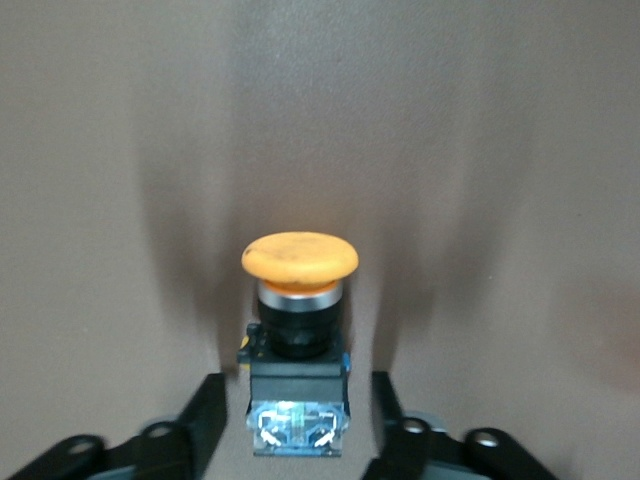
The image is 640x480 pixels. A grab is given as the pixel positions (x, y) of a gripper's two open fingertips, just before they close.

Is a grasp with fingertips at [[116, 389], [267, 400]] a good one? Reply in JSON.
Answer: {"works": false, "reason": "finger_hits_object"}

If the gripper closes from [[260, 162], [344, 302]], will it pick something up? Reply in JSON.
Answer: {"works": false, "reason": "finger_hits_object"}

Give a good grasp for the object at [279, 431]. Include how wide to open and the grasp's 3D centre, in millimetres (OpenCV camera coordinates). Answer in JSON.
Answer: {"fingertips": [[211, 318], [384, 349]], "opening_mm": 67, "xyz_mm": [-9, 34, 148]}

